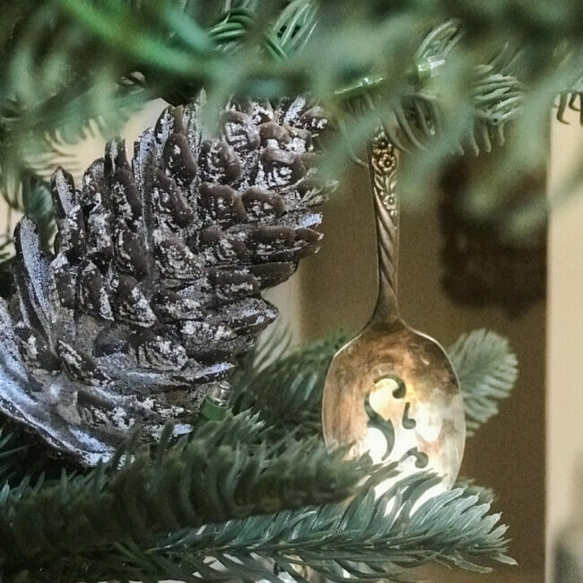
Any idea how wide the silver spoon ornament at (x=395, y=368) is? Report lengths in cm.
Approximately 3.8 cm
